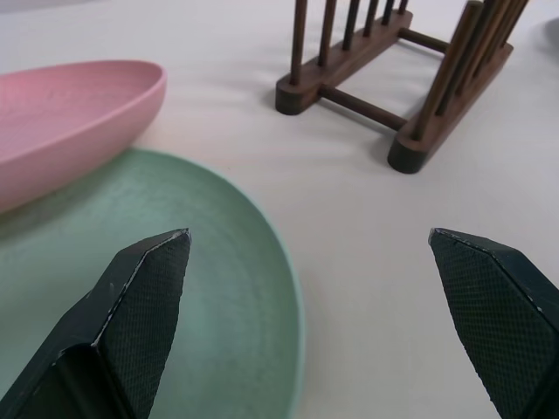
[request] Can you tell how far the spot at pixel (419, 202) is from the camera in m? Just the number.
[reply] 0.201
[request] how about the spot at pixel (150, 168), is it farther than 0.3 meters from the camera
[reply] No
[request] The spot at pixel (256, 333) vs the spot at pixel (304, 167), which is nearer the lens?
[reply] spot at pixel (256, 333)
